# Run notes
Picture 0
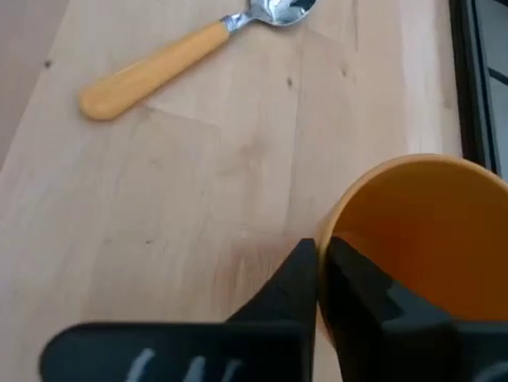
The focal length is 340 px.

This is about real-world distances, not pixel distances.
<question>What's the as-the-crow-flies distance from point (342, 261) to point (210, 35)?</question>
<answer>Approximately 16 centimeters.</answer>
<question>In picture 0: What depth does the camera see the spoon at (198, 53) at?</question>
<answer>Roughly 19 centimeters from the viewpoint.</answer>
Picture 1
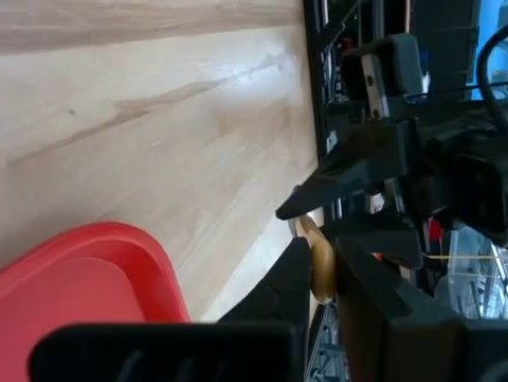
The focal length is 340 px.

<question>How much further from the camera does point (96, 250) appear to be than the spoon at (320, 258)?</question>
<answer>11 centimeters more distance.</answer>
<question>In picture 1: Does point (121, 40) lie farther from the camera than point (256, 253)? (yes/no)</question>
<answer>no</answer>
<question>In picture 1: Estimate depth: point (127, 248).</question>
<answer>The camera is 22 centimeters from point (127, 248).</answer>
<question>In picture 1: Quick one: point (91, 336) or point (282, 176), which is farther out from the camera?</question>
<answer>It would be point (282, 176).</answer>
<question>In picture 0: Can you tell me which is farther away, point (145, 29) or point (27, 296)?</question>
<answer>Point (145, 29) is further.</answer>
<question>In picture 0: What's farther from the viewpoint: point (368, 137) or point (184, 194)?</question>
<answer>Point (368, 137) is further away.</answer>
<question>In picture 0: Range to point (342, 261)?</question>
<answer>Close to 8 centimeters.</answer>
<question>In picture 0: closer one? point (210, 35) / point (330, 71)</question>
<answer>Pretty sure it's point (210, 35).</answer>
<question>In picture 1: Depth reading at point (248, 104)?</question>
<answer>38 centimeters from the camera.</answer>
